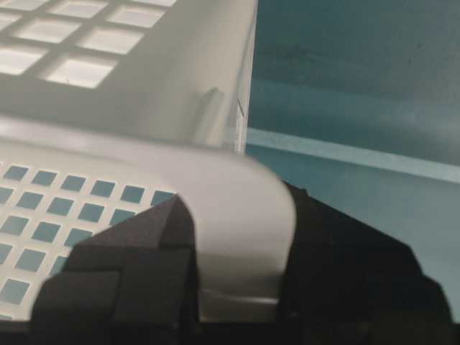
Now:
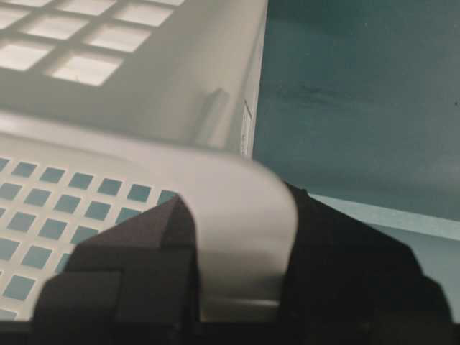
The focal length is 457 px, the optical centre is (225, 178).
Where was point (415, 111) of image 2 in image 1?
[381, 68]
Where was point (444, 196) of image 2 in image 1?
[404, 137]
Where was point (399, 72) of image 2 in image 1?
[369, 37]
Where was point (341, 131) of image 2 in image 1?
[325, 85]
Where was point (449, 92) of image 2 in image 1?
[405, 52]
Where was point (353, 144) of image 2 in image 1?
[335, 95]
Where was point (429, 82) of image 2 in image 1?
[391, 44]
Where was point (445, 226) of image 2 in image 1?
[405, 162]
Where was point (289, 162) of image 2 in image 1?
[284, 111]
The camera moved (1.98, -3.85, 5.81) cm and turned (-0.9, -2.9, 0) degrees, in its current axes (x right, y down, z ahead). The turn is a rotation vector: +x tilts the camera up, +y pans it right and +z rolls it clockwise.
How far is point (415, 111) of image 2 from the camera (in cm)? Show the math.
Match in image 1: (381, 68)
Lens distortion: small
With the camera's turn undone = (381, 68) rotated by (0.9, 2.9, 0) degrees = (408, 58)
Shift in y = 58 - 111 = -53 px
Pixels from centre = 58 - 178 = -120 px
Depth = (focal length * move down - pixels from centre * move ahead) / shift = (457 * (-3.85) - (-120) * 5.81) / (-53) = (-1759.45 - (-697.2)) / (-53) = -1062.25 / (-53) = 20.0 cm
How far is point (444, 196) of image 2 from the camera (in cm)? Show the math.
Match in image 1: (404, 137)
Lens distortion: small
With the camera's turn undone = (404, 137) rotated by (0.9, 2.9, 0) degrees = (432, 129)
Shift in y = 129 - 196 = -67 px
Pixels from centre = 129 - 178 = -49 px
Depth = (focal length * move down - pixels from centre * move ahead) / shift = (457 * (-3.85) - (-49) * 5.81) / (-67) = (-1759.45 - (-284.69)) / (-67) = -1474.76 / (-67) = 22.0 cm
